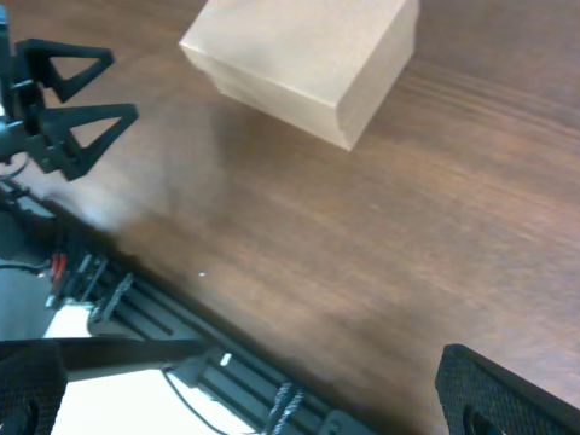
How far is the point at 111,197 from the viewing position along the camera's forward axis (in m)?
0.506

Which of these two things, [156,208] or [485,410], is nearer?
[485,410]

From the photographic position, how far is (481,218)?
0.386 metres

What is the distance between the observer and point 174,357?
35.1cm

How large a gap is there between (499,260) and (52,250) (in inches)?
18.80

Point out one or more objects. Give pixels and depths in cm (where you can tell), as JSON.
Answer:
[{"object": "black mounting rail", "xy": [173, 332]}, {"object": "container", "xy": [299, 54], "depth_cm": 36.4}]

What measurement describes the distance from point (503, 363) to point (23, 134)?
45.2cm

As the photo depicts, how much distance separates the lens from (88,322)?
445 millimetres

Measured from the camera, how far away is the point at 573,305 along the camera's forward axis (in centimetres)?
35.1

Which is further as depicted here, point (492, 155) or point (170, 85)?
point (170, 85)

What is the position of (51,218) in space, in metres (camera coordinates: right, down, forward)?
(-0.293, 0.001, 0.453)

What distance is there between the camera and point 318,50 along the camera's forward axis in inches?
14.17

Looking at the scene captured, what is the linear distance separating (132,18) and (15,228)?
1.258ft

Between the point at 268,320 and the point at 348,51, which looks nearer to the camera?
the point at 348,51

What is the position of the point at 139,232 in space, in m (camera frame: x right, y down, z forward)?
(-0.190, 0.019, 0.480)

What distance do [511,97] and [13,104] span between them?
46.4cm

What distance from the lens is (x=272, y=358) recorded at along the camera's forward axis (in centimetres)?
39.9

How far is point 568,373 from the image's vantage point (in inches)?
13.35
